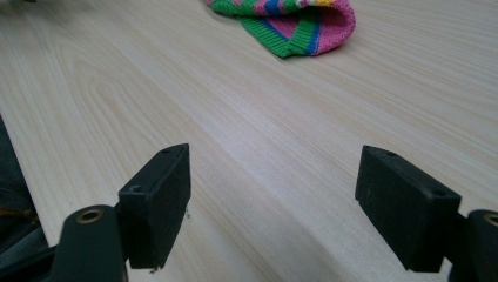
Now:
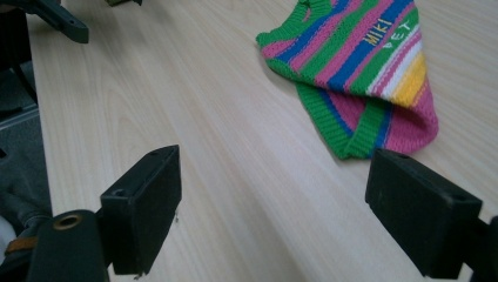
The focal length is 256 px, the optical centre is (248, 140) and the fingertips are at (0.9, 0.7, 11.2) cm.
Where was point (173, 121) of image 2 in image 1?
[130, 57]
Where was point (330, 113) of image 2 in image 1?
[271, 32]
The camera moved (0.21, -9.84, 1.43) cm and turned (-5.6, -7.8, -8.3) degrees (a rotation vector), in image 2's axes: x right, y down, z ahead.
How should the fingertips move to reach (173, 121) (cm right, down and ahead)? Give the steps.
In image 1: (130, 57)
Lens distortion: small
Corrected for the turn = (130, 57) rotated by (5.6, 7.8, 8.3) degrees = (181, 19)
Parallax in y = 19 − 121 = -102 px
Pixels from centre = 19 − 140 = -121 px
Depth = (focal length × move down − pixels from centre × move ahead) / parallax = (256 × (-9.84) − (-121) × 1.43) / (-102) = (-2519.04 − (-173.03)) / (-102) = -2346.01 / (-102) = 23.0 cm
Right of the camera = (x − centre x) × depth / focal length = (173 − 248) × 23.0 / 256 = -6.7 cm
Down from the camera = (y − centre y) × depth / focal length = (121 − 140) × 23.0 / 256 = -1.7 cm
From the fingertips = (right, down, depth) − fingertips = (-6.7, -1.7, 23.0) − (0.9, 0.7, 11.2) = (-7.6, -2.4, 11.8) cm
Between the fingers? no
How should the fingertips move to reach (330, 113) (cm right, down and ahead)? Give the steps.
In image 1: (271, 32)
Lens distortion: small
Corrected for the turn = (271, 32) rotated by (5.6, 7.8, 8.3) degrees = (327, 5)
Parallax in y = 5 − 113 = -108 px
Pixels from centre = 5 − 140 = -135 px
Depth = (focal length × move down − pixels from centre × move ahead) / parallax = (256 × (-9.84) − (-135) × 1.43) / (-108) = (-2519.04 − (-193.05)) / (-108) = -2325.99 / (-108) = 21.5 cm
Right of the camera = (x − centre x) × depth / focal length = (330 − 248) × 21.5 / 256 = 6.9 cm
Down from the camera = (y − centre y) × depth / focal length = (113 − 140) × 21.5 / 256 = -2.3 cm
From the fingertips = (right, down, depth) − fingertips = (6.9, -2.3, 21.5) − (0.9, 0.7, 11.2) = (6.0, -3.0, 10.3) cm
Between the fingers? no
